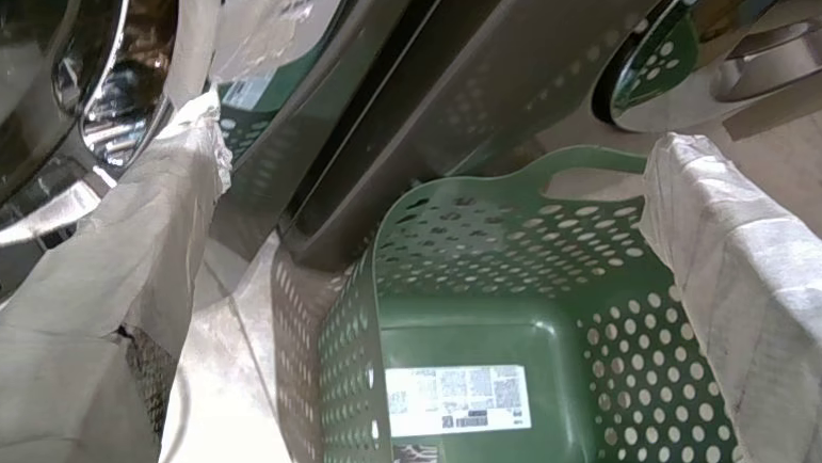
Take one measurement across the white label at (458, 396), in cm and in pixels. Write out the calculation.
Real size ~ 7.4 cm
Edges: (456, 365), (461, 434)
Apparent size = sqrt((461 - 456)**2 + (434 - 365)**2) = 69 px
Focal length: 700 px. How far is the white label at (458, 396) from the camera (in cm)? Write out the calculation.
Depth = focal length * real size / apparent size = 700 * 7.4 / 69 = 75.1 cm
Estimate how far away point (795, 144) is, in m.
1.15
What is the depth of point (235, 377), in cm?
72.9
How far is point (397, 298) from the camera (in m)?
0.78
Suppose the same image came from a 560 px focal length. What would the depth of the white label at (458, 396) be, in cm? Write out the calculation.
Depth = focal length * real size / apparent size = 560 * 7.4 / 69 = 60.1 cm
